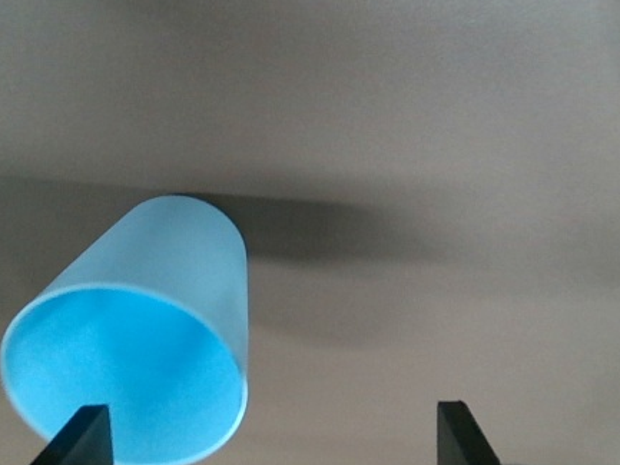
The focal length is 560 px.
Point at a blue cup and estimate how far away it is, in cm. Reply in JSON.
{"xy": [129, 355], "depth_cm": 22.1}
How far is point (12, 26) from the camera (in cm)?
20.3
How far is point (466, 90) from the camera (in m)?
0.21
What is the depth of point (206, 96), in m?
0.21
